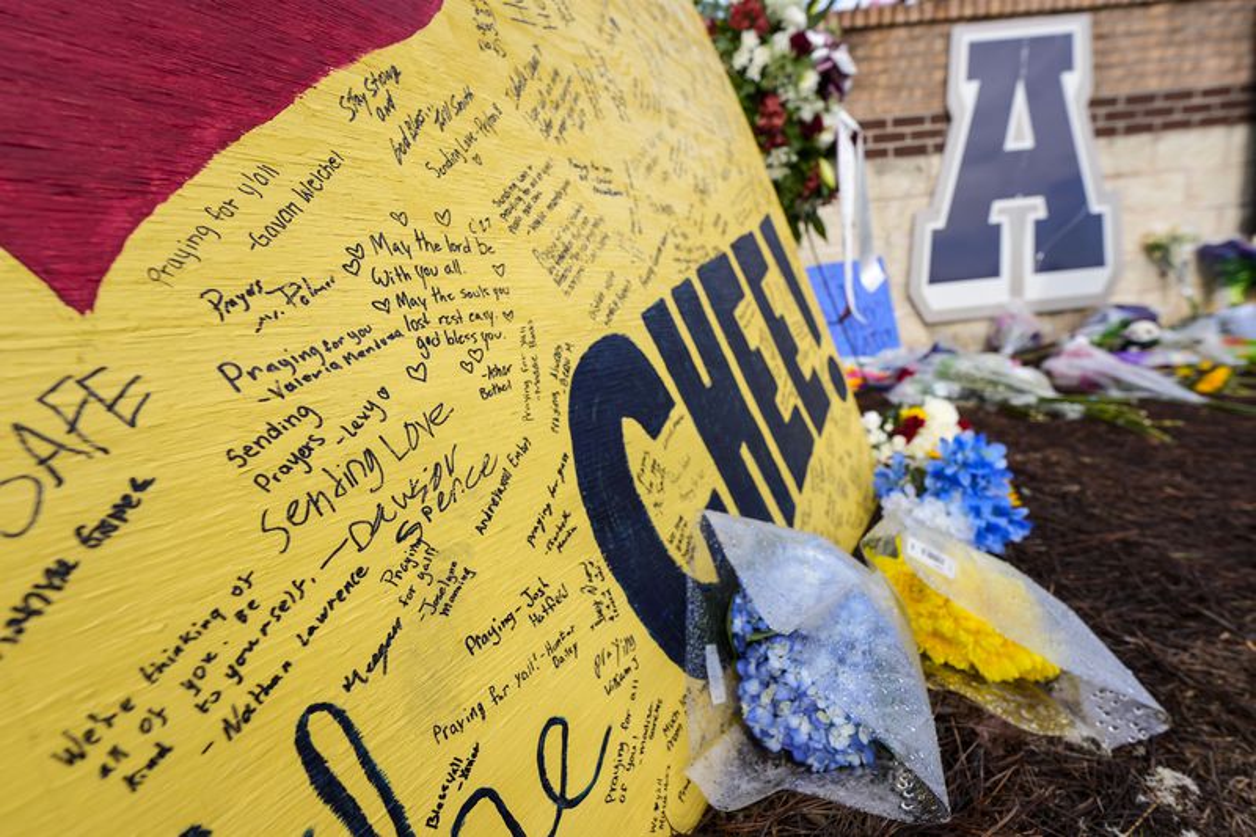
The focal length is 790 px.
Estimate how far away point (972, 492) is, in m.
1.126
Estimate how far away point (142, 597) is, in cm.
42.3
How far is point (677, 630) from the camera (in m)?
0.729
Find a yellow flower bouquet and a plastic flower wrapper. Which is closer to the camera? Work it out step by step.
Yellow flower bouquet: at (1008, 641), depth ≈ 84.1 cm
Plastic flower wrapper: at (806, 679), depth ≈ 70.1 cm
Depths: 70.1 < 84.1
Closer to the camera: plastic flower wrapper
